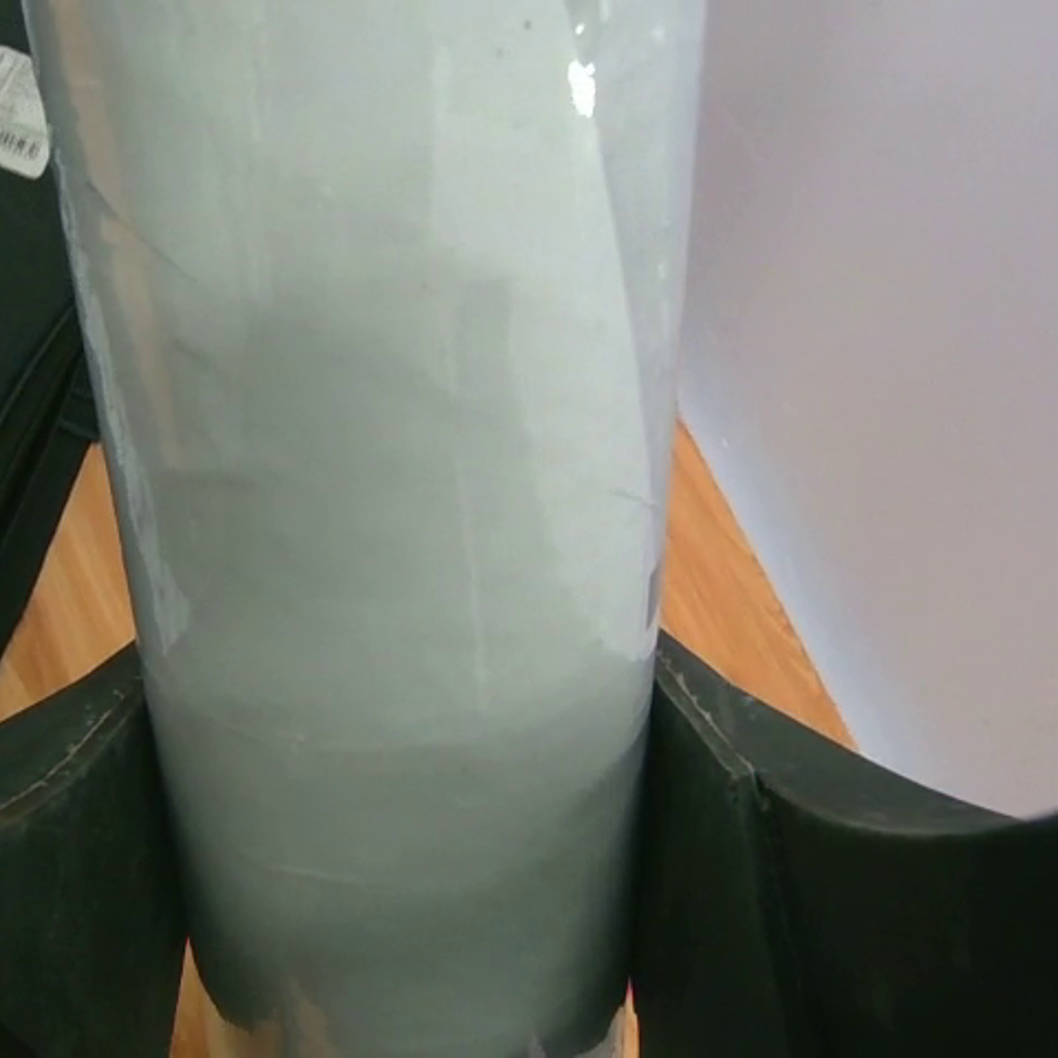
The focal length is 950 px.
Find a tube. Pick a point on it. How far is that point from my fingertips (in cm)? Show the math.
Where the fingertips would meet: at (371, 638), depth ≈ 14.9 cm
Tube: at (375, 177), depth ≈ 6.6 cm
Ahead = object depth - fingertip depth = 6.6 - 14.9 = -8.3 cm
Right of the fingertips ≈ 0.4 cm
Down from the fingertips ≈ -4.2 cm
Straight-line distance = sqrt(ahead^2 + right^2 + down^2) = sqrt((-8.3)^2 + 0.4^2 + (-4.2)^2) = 9.3 cm
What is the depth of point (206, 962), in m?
0.112
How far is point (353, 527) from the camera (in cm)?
7.6
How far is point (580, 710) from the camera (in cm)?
9.0
